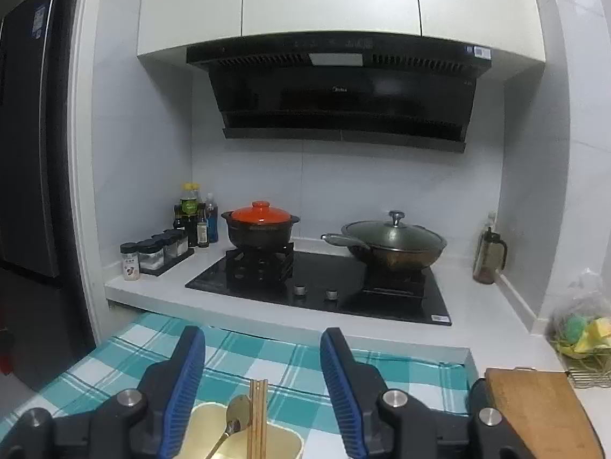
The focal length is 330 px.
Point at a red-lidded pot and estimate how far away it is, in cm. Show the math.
Location: (261, 227)
Edge pixels: (225, 220), (291, 229)
Apparent span = √((291 − 225)² + (229 − 220)²) = 67 px
True span ≈ 20.5 cm
Depth = focal length × true span / apparent span = 330 × 20.5 / 67 = 101.0 cm
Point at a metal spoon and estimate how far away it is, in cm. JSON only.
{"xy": [237, 416], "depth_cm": 39.3}
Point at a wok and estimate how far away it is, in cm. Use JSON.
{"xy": [393, 246], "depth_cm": 80.8}
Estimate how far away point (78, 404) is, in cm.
52.6
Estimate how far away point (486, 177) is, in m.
0.989
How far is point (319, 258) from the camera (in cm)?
117.2
